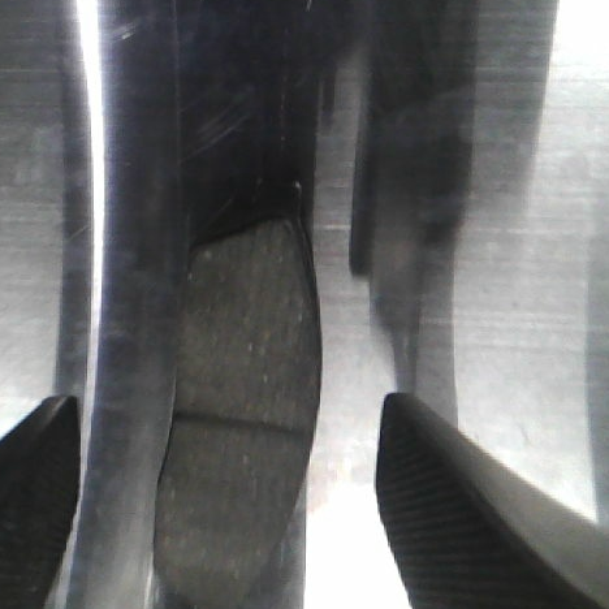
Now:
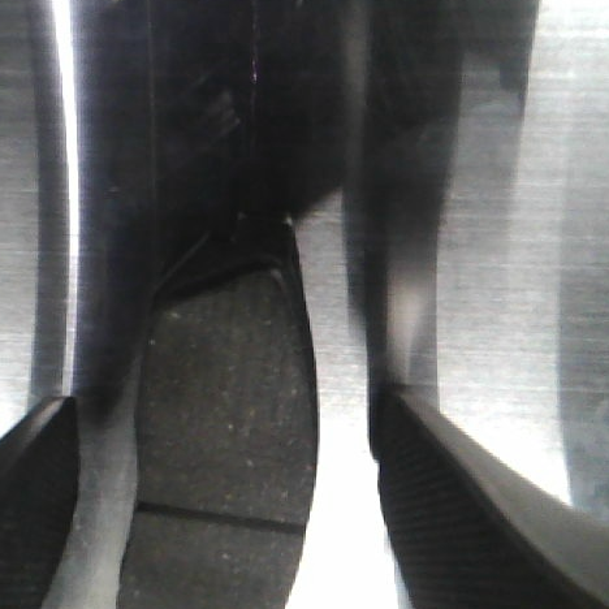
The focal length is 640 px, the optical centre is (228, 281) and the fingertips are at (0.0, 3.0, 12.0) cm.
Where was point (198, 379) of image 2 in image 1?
[225, 307]
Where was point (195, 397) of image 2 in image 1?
[223, 323]
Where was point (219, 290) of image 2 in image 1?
[242, 234]
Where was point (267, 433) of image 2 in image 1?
[279, 353]
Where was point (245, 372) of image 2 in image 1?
[262, 302]
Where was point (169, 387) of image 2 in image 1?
[203, 314]
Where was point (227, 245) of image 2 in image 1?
[248, 205]
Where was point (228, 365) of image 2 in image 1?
[248, 295]
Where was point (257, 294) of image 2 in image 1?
[271, 237]
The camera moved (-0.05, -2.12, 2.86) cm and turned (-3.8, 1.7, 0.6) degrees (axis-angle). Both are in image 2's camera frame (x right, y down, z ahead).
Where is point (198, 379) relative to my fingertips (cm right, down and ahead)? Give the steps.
Match in image 1: (225, 307)
Lens distortion: small
Corrected for the turn = (225, 307) rotated by (3.8, -1.7, -0.6) degrees = (206, 265)
Parallax in y = 265 - 379 = -114 px
Pixels from centre = 265 - 281 = -16 px
Depth = (focal length * move down - pixels from centre * move ahead) / parallax = (640 * (-2.12) - (-16) * 2.86) / (-114) = (-1356.8 - (-45.76)) / (-114) = -1311.04 / (-114) = 11.5 cm
Right of the camera = (x - centre x) * depth / focal length = (198 - 228) * 11.5 / 640 = -0.5 cm
Down from the camera = (y - centre y) * depth / focal length = (379 - 281) * 11.5 / 640 = 1.8 cm
Offset = (right, down, depth) - fingertips = (-0.5, 1.8, 11.5) - (0.0, 3.0, 12.0) = (-0.5, -1.2, -0.5) cm
Would the fingertips close on that exact spot? maybe
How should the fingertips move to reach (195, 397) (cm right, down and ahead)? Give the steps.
Match in image 1: (223, 323)
Lens distortion: small
Corrected for the turn = (223, 323) rotated by (3.8, -1.7, -0.6) degrees = (204, 281)
Parallax in y = 281 - 397 = -116 px
Pixels from centre = 281 - 281 = 0 px
Depth = (focal length * move down - pixels from centre * move ahead) / parallax = (640 * (-2.12) - 0 * 2.86) / (-116) = (-1356.8 - 0) / (-116) = -1356.8 / (-116) = 11.7 cm
Right of the camera = (x - centre x) * depth / focal length = (195 - 228) * 11.7 / 640 = -0.6 cm
Down from the camera = (y - centre y) * depth / focal length = (397 - 281) * 11.7 / 640 = 2.1 cm
Offset = (right, down, depth) - fingertips = (-0.6, 2.1, 11.7) - (0.0, 3.0, 12.0) = (-0.6, -0.9, -0.3) cm
Would the fingertips close on that exact spot? yes
